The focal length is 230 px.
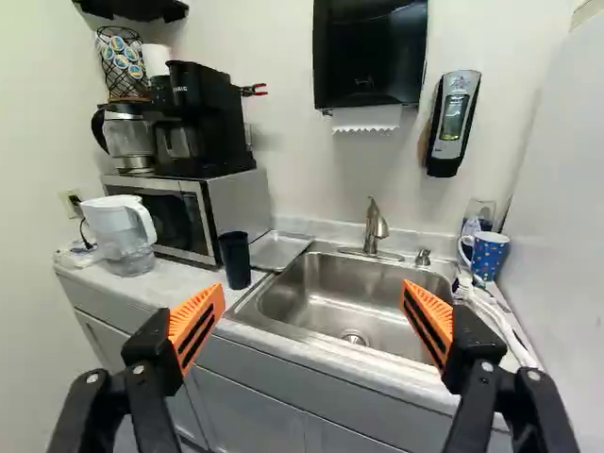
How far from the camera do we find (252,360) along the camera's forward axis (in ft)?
1.896

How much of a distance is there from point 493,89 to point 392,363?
2.742ft

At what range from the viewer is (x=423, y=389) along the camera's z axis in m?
0.423

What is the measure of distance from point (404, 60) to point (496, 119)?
0.375 meters

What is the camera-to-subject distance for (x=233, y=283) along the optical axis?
28.39 inches

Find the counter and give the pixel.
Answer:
[176, 280]

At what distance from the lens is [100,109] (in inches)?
31.71

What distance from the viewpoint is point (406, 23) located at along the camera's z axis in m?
0.542

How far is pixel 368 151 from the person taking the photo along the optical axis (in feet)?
2.917

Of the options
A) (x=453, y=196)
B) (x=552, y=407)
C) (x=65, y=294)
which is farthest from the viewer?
(x=65, y=294)

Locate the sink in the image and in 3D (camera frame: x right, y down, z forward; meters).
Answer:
(319,297), at (0.037, 0.261, 0.977)

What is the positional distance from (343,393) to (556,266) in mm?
521

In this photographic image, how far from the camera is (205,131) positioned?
78.9 centimetres

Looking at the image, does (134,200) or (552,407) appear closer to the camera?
(552,407)

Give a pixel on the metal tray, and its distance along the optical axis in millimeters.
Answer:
(279,250), 958 millimeters

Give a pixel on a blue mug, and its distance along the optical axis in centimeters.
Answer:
[490,254], 69.6 centimeters

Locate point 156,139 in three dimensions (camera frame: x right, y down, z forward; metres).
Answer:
(-0.548, -0.348, 0.798)

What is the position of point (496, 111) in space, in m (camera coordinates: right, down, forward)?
(0.577, -0.389, 0.691)

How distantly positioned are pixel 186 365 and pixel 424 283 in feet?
2.763

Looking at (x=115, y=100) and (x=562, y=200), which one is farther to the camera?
(x=115, y=100)

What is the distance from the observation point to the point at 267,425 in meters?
0.680
